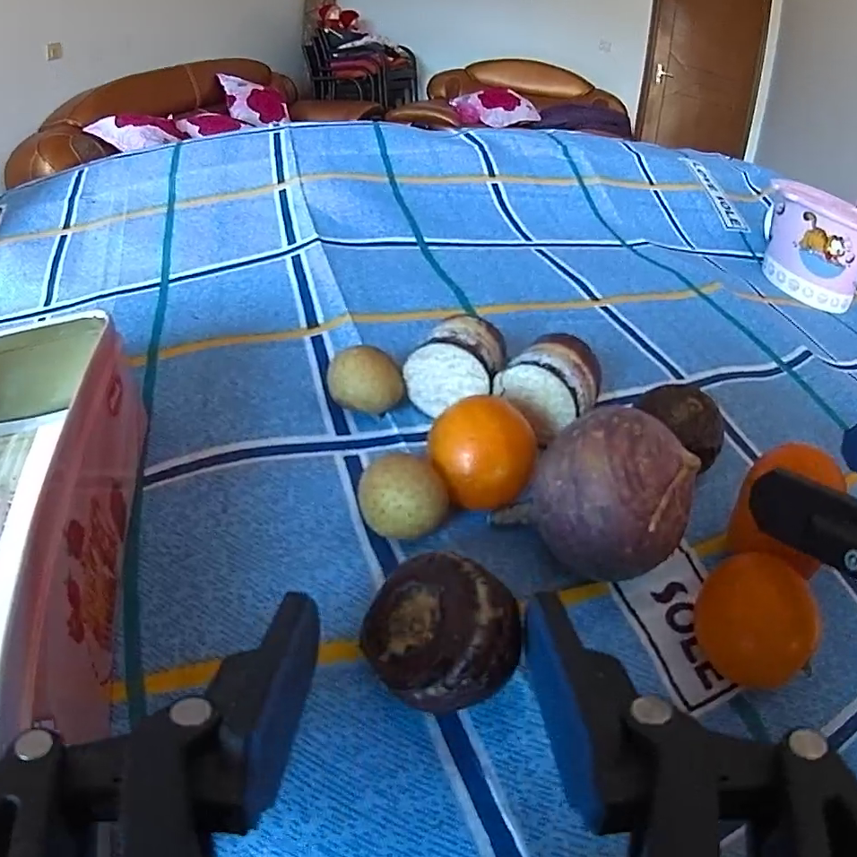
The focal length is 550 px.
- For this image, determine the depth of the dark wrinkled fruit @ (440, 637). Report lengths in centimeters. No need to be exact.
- roughly 11 cm
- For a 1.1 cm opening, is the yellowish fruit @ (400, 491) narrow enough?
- nope
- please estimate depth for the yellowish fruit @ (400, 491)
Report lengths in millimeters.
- roughly 153 mm
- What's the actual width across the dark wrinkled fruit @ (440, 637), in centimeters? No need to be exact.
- roughly 3 cm
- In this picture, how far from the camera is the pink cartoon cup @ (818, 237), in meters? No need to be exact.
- roughly 0.30 m
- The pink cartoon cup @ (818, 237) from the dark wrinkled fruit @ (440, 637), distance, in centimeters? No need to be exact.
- roughly 41 cm
